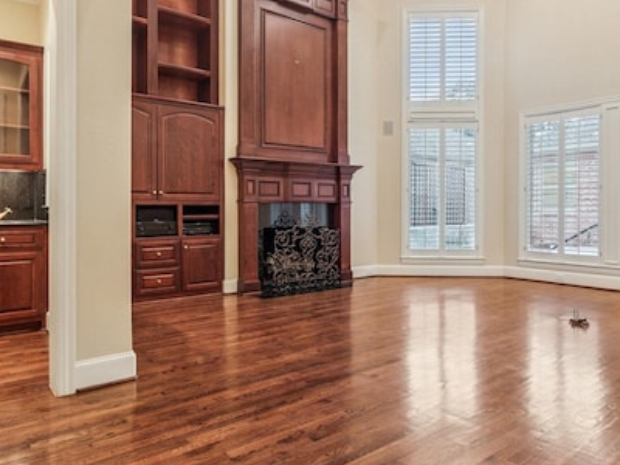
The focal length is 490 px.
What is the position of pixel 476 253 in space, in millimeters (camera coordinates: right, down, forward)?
(2455, 303, 7057)

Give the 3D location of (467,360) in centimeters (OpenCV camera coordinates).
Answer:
(103, 83, 316)

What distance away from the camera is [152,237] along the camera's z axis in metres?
5.32

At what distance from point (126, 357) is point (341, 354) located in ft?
4.41

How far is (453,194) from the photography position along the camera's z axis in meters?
7.07

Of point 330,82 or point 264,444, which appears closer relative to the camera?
point 264,444

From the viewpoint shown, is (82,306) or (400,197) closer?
(82,306)

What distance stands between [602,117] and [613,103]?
20 cm

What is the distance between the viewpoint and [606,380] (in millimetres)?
2742

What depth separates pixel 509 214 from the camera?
6.95m

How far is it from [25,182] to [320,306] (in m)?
3.05

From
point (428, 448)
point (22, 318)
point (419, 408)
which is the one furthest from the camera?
point (22, 318)

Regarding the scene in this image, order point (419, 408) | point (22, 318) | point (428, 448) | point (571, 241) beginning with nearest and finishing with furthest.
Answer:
point (428, 448) < point (419, 408) < point (22, 318) < point (571, 241)

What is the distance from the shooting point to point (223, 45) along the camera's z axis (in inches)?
227

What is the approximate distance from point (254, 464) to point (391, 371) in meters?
1.27

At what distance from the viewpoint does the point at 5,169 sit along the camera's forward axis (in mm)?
4574

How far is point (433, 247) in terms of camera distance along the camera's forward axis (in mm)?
7123

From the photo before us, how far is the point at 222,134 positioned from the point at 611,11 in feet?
16.4

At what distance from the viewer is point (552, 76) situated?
6.37m

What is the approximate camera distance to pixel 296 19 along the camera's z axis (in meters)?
6.25

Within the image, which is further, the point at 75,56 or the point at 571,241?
the point at 571,241

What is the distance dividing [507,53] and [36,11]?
5885mm

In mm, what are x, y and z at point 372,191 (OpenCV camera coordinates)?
(946, -614, 7221)
